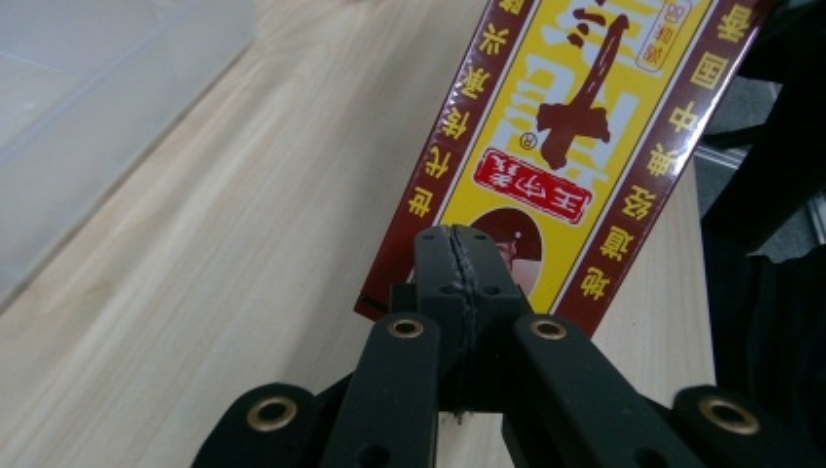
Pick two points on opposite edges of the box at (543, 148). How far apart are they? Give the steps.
Real span ≈ 6.9 cm
Endpoints: (445, 104), (663, 202)
Span in pixels = √((663 - 445)² + (202 - 104)²) = 239 px
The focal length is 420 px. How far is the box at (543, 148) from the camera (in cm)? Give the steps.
Depth = focal length × real span / span in pixels = 420 × 6.9 / 239 = 12.1 cm
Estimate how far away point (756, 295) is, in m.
0.27
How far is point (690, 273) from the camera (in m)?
0.20
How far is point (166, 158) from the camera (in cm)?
19.5
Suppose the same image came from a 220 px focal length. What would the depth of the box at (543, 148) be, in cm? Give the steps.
Depth = focal length × real span / span in pixels = 220 × 6.9 / 239 = 6.4 cm
